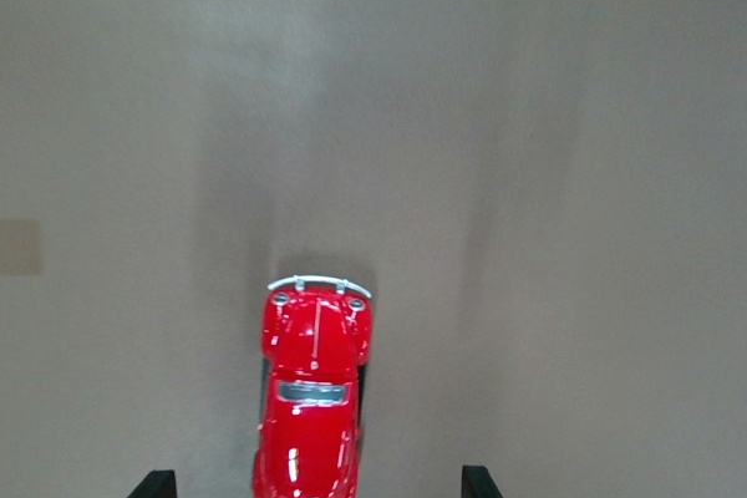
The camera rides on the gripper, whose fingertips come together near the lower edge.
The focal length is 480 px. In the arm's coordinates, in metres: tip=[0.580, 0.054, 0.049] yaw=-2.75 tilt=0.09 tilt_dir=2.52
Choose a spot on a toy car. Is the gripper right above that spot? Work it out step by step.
Toy car: at (311, 408)
Going straight down, the gripper lands at: (323, 447)
Offset right in the image ≈ -0.004 m
Offset up in the image ≈ 0.016 m
Image right, in the arm's axes = (cos(yaw), sin(yaw)) = (cos(-2.75), sin(-2.75)) = (-0.924, -0.382)
Image up, in the arm's axes = (-sin(yaw), cos(yaw)) = (0.382, -0.924)
Move = offset right × image right + offset up × image up = -0.004 × (-0.924, -0.382) + 0.016 × (0.382, -0.924) = (0.010, -0.013) m
Target = tip + move = (0.580, 0.054) + (0.010, -0.013) = (0.590, 0.041) m
Distance to move = √(0.010² + (-0.013)²) = 0.016 m
Lined up (within 0.02 m)? 0.016 < 0.02, so yes
